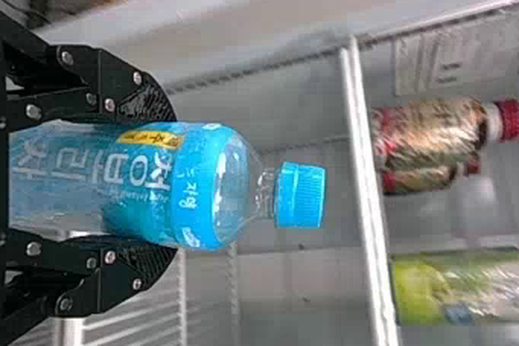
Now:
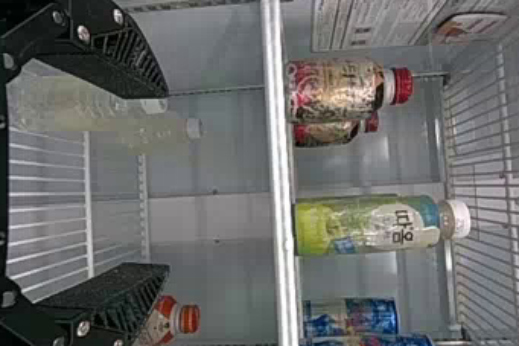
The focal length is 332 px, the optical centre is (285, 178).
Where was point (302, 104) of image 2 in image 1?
[390, 151]
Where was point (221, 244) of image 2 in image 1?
[310, 304]
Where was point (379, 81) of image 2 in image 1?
[481, 117]
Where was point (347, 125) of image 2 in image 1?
[444, 170]
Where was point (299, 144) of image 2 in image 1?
[388, 193]
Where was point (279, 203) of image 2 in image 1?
[373, 263]
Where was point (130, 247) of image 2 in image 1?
[220, 306]
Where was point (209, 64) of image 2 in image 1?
[290, 121]
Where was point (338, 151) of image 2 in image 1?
[434, 199]
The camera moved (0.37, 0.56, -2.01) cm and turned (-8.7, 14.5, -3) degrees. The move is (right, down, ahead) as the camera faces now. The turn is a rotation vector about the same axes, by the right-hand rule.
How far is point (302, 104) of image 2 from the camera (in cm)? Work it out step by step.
In image 1: (390, 151)
Lens distortion: small
Without the rotation = (390, 151) rotated by (8.7, -14.5, 3) degrees = (306, 105)
Shift in x = 306 − 302 = 4 px, too small to triangulate
Depth by eye ≈ 32.8 cm
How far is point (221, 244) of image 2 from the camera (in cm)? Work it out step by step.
In image 1: (310, 304)
Lens distortion: small
Without the rotation = (310, 304) rotated by (8.7, -14.5, 3) degrees = (221, 249)
Shift in y = 249 − 244 = 5 px, too small to triangulate
Depth by eye ≈ 62.4 cm
